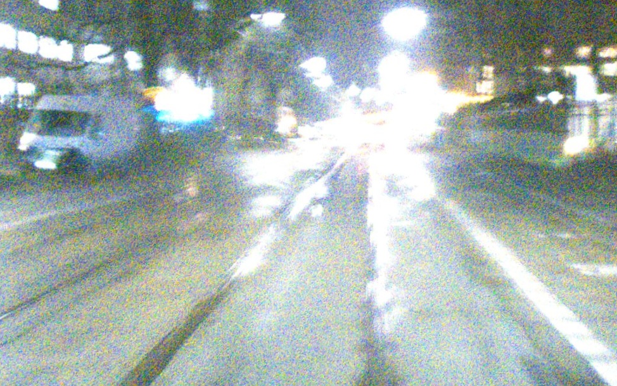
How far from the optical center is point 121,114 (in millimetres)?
34570

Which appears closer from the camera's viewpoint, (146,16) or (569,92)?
(569,92)

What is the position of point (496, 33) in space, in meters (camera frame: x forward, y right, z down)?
(55.06, 10.31, -8.32)

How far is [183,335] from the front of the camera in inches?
313

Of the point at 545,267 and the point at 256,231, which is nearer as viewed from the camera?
the point at 545,267

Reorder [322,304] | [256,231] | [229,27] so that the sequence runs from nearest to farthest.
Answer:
[322,304] → [256,231] → [229,27]

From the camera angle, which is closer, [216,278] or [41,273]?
[216,278]

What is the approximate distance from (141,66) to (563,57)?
1767cm

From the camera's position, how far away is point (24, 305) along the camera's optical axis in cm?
938

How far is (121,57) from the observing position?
39.7 metres

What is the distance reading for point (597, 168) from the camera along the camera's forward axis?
111ft

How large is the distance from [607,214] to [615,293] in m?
9.49

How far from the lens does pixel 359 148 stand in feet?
229

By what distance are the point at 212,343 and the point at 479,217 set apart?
33.9ft

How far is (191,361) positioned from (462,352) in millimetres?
1848

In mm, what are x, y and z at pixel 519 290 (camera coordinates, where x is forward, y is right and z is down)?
(9599, 1987, 882)

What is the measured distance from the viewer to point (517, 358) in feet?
22.7

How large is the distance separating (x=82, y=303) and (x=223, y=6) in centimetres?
4540

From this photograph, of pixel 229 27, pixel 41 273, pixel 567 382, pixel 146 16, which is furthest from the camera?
pixel 229 27

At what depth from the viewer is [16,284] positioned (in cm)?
1052

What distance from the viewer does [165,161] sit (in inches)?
1815

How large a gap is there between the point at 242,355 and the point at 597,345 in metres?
2.52

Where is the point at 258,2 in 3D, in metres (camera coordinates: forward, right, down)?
(45.72, -2.27, -8.10)
